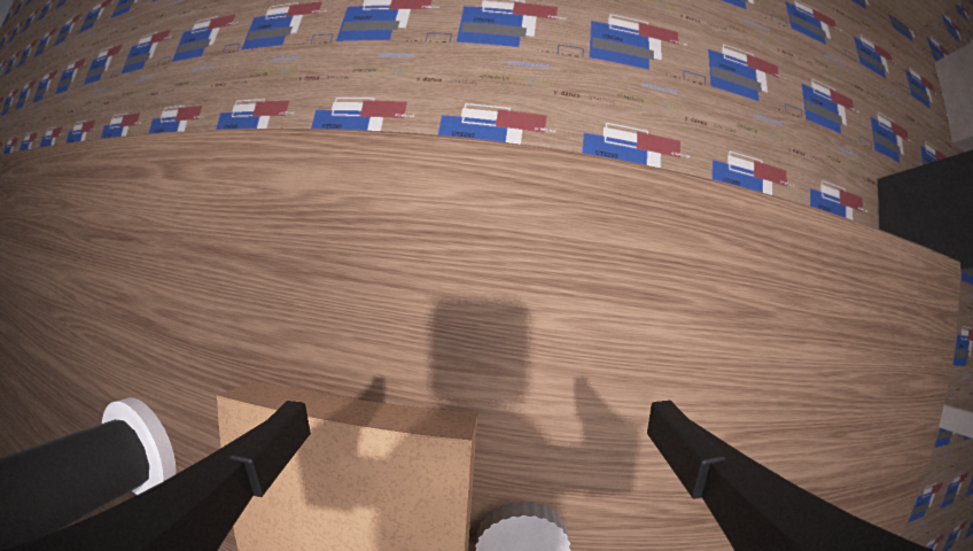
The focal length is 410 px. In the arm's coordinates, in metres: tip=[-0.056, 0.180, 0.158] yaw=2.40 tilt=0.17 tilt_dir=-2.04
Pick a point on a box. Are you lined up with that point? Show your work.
Box: pixel (358, 475)
Where the gripper would land: (493, 348)
Error right in the image ≈ -0.070 m
Error up in the image ≈ -0.066 m
Image right, in the arm's axes = (cos(yaw), sin(yaw)) = (cos(2.40), sin(2.40)) = (-0.737, 0.675)
Image up, in the arm's axes = (-sin(yaw), cos(yaw)) = (-0.675, -0.737)
Move = error right × image right + error up × image up = -0.070 × (-0.737, 0.675) + (-0.066) × (-0.675, -0.737) = (0.096, 0.001) m
Goal = tip + move = (-0.056, 0.180) + (0.096, 0.001) = (0.040, 0.181) m
Distance to move = √(0.096² + 0.001²) = 0.096 m
Lined up (within 0.02 m)? 0.096 ≥ 0.02, so no
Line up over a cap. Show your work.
Cap: pixel (522, 529)
Where the gripper would land: (493, 348)
Error right in the image ≈ 0.019 m
Error up in the image ≈ -0.113 m
Image right, in the arm's axes = (cos(yaw), sin(yaw)) = (cos(2.40), sin(2.40)) = (-0.737, 0.675)
Image up, in the arm's axes = (-sin(yaw), cos(yaw)) = (-0.675, -0.737)
Move = error right × image right + error up × image up = 0.019 × (-0.737, 0.675) + (-0.113) × (-0.675, -0.737) = (0.062, 0.096) m
Goal = tip + move = (-0.056, 0.180) + (0.062, 0.096) = (0.006, 0.276) m
Distance to move = √(0.062² + 0.096²) = 0.114 m
Lined up already (within 0.02 m)? 0.114 ≥ 0.02, so no
